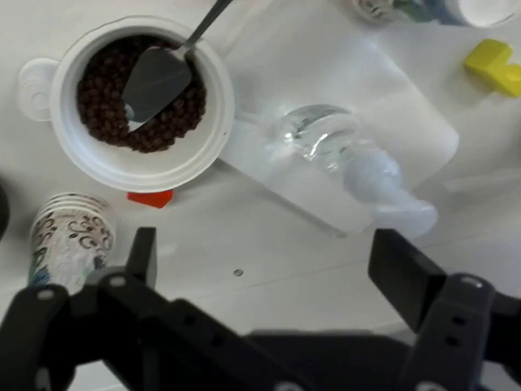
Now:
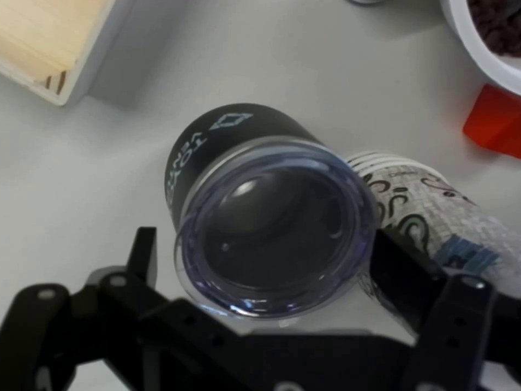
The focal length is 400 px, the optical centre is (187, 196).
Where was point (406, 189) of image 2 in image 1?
[56, 229]
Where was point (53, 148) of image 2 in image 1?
out of view
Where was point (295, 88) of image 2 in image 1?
[11, 154]
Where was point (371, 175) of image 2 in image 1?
[52, 213]
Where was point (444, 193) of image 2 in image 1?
[70, 235]
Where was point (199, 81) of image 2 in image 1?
out of view
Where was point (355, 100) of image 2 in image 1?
[52, 163]
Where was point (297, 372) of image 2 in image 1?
on the gripper
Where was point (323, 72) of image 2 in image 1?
[27, 146]
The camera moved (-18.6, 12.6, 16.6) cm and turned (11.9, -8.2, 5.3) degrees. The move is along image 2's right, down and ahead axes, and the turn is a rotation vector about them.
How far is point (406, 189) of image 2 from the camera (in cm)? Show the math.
Same point in image 1: (56, 229)
Lens distortion: small
Without the rotation = (56, 229) rotated by (-11.9, 8.2, -5.3) degrees = (120, 322)
Shift in x = 120 - 406 = -286 px
Pixels from centre = 120 - 187 = -67 px
Depth = (focal length · move right - pixels from centre · move ahead) / shift = (400 · (-18.6) - (-67) · 16.6) / (-286) = (-7440 - (-1112.2)) / (-286) = -6327.8 / (-286) = 22.1 cm
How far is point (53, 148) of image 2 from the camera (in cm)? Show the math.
Same point in image 1: out of view, so can't triangulate
Estimated depth ≈ 26.0 cm
